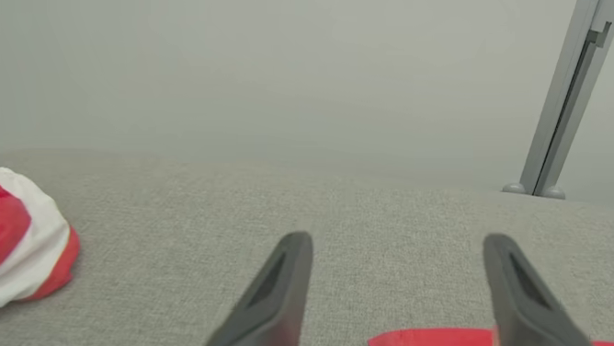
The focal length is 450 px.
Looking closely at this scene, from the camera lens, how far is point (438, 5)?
0.597m

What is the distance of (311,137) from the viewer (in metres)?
0.720

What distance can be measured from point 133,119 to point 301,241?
71.6 cm

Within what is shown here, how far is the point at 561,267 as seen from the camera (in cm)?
28.4

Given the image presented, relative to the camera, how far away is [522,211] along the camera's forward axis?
0.367m

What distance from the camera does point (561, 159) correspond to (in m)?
0.655

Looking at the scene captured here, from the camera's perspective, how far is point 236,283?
27.3 cm

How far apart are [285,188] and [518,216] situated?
201mm

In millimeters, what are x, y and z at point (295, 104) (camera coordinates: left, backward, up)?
(14, -700, 100)

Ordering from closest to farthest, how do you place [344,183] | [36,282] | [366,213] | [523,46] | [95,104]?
[36,282], [366,213], [344,183], [523,46], [95,104]

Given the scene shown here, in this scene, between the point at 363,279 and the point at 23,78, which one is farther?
the point at 23,78

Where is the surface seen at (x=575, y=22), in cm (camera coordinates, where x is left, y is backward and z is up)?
(-36.3, -56.9, 21.0)

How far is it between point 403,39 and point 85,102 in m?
0.485

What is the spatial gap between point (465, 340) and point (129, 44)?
65.1cm

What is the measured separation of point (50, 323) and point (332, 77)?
1.639ft

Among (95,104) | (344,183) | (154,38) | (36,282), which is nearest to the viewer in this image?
(36,282)

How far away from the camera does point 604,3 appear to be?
55.3cm

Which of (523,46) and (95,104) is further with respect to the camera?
(95,104)

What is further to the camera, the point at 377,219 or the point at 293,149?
the point at 293,149

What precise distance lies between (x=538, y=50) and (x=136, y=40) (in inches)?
22.08

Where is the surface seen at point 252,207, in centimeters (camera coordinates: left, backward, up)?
(4.0, -35.7, -2.7)

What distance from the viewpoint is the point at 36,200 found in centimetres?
32.0

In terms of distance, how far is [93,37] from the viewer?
2.353 feet
